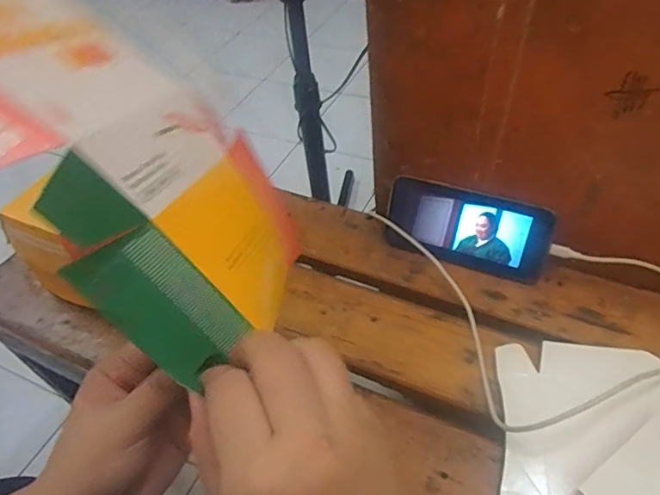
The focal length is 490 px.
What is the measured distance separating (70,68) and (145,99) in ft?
0.126

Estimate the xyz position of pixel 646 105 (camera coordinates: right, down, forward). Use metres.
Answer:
(0.246, -0.110, 0.375)

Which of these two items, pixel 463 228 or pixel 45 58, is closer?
pixel 45 58

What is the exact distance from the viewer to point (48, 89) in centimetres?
22.5

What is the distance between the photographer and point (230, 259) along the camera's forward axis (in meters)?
0.270

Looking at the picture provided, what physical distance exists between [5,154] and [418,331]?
0.366 m

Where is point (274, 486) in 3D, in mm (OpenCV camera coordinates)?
(-20, 86, 176)

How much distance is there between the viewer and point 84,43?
0.266m

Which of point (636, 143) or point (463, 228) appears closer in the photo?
point (636, 143)

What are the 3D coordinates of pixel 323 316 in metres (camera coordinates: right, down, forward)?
(-0.007, 0.070, 0.497)

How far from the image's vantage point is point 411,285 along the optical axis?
52.0 centimetres

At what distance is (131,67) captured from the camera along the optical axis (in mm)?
278

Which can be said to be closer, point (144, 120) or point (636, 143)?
point (144, 120)

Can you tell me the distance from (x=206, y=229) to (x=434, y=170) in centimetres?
29.7

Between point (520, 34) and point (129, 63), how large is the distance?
285 millimetres

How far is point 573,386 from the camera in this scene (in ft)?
1.326

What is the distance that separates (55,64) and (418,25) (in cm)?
28.4

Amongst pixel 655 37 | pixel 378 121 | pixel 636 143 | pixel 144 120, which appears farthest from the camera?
pixel 378 121

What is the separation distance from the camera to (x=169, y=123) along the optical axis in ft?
0.904

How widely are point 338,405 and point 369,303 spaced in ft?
0.993

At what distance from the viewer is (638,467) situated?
352 mm

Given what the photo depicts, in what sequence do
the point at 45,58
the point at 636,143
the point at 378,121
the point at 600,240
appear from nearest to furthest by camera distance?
the point at 45,58, the point at 636,143, the point at 600,240, the point at 378,121

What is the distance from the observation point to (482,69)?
41.2 centimetres
